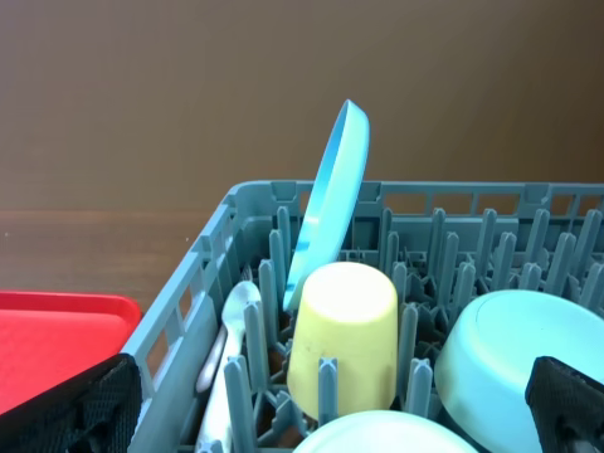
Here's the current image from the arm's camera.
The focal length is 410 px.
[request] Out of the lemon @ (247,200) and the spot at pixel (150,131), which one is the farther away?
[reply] Lemon not found
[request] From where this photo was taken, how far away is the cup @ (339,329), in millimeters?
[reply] 224 mm
